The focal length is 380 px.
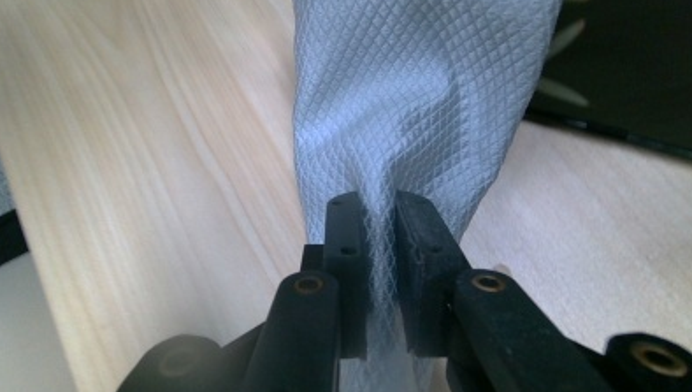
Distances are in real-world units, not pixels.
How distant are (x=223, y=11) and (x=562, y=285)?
16.3cm

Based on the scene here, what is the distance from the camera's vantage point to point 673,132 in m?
0.12

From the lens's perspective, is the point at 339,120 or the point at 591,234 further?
the point at 591,234

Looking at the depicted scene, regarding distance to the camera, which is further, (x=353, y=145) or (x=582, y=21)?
(x=582, y=21)

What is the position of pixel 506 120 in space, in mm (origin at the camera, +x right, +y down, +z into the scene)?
(39, -18, 94)

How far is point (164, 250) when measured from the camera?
0.14m

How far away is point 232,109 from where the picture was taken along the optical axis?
0.489 feet

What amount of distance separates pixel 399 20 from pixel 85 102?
0.475ft

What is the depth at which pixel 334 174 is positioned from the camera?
0.10 m

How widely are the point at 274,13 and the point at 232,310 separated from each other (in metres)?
0.12

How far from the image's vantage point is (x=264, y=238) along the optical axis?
13.6 centimetres

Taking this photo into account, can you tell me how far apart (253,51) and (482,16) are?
0.10m

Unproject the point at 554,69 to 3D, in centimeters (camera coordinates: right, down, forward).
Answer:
(7.1, -4.3, 13.0)

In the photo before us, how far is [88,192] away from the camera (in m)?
0.15

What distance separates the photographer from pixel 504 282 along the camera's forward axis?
0.07 meters

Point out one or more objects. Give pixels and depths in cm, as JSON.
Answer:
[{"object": "cloth", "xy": [411, 87], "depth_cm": 9.3}, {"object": "dark plaque", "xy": [640, 69], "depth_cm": 12.5}]

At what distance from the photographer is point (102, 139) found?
0.516 ft

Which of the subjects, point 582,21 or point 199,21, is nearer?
point 582,21
